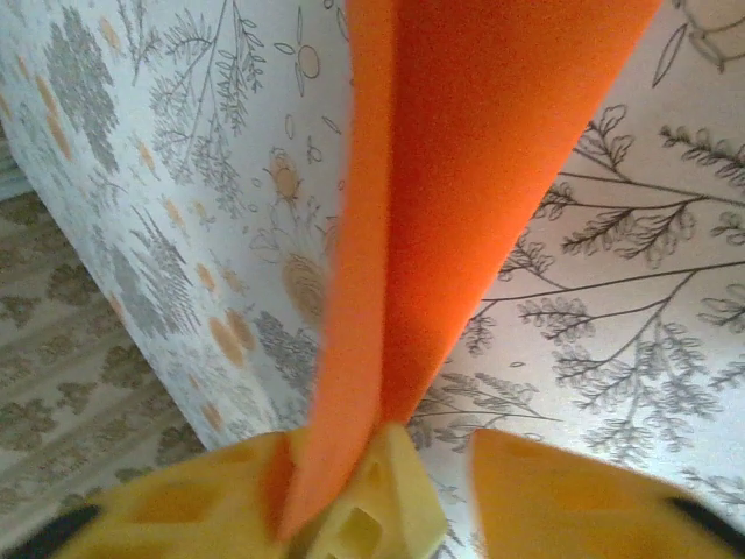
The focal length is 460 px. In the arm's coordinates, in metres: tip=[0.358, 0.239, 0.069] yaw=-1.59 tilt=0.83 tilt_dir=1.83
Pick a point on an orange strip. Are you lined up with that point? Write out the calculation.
Orange strip: pixel (501, 82)
Going straight down, the gripper lands at: (381, 452)
Error right in the image ≈ -0.010 m (measured in the arm's xy plane; from this camera angle, the point appears right of the landing spot)
Error up in the image ≈ 0.063 m
Image right, in the arm's axes = (cos(yaw), sin(yaw)) = (cos(-1.59), sin(-1.59)) = (-0.019, -1.000)
Image up, in the arm's axes = (-sin(yaw), cos(yaw)) = (1.000, -0.019)
Move = error right × image right + error up × image up = -0.010 × (-0.019, -1.000) + 0.063 × (1.000, -0.019) = (0.063, 0.009) m
Target = tip + move = (0.358, 0.239) + (0.063, 0.009) = (0.421, 0.248) m
Distance to move = √(0.063² + 0.009²) = 0.064 m
Lined up (within 0.02 m)? 0.064 ≥ 0.02, so no
